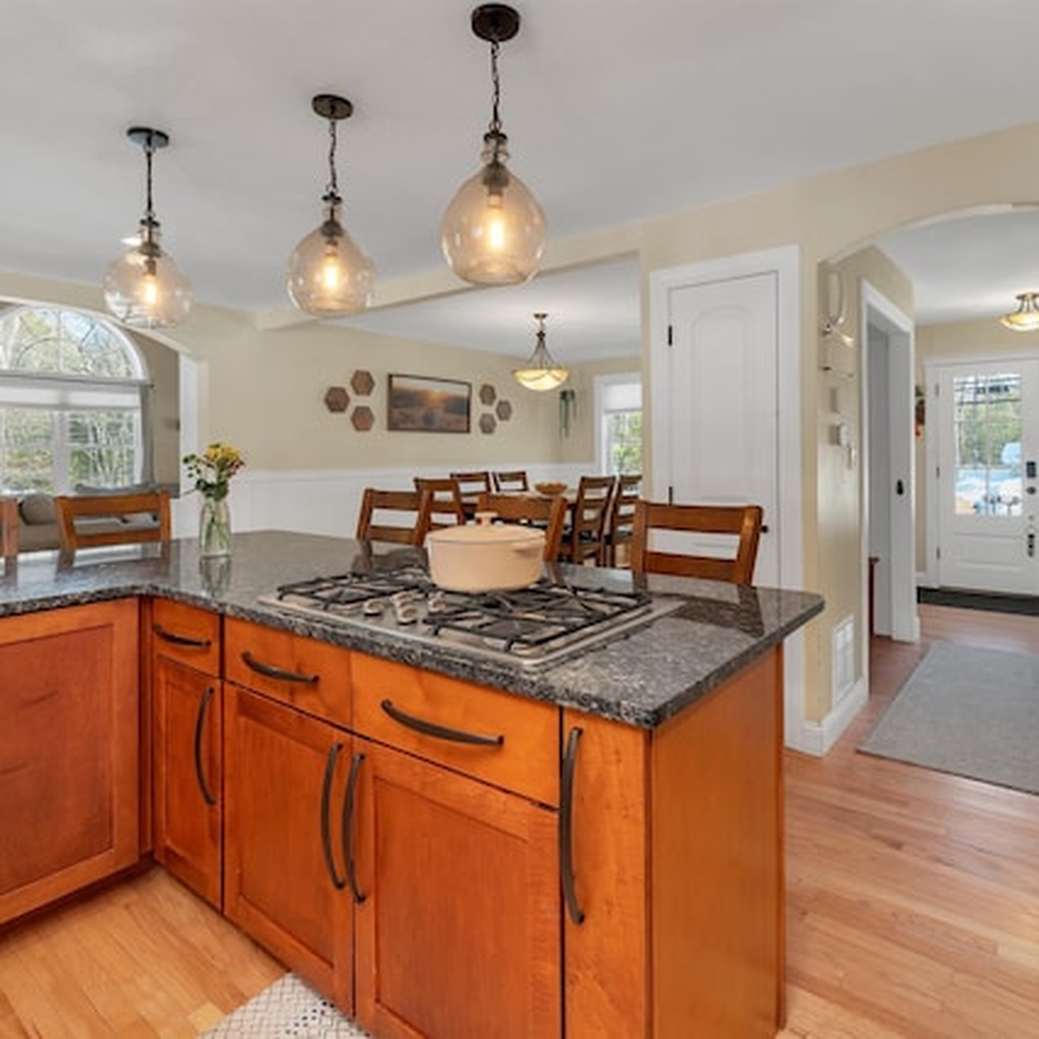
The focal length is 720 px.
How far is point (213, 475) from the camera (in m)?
2.33
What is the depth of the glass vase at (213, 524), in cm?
229.7
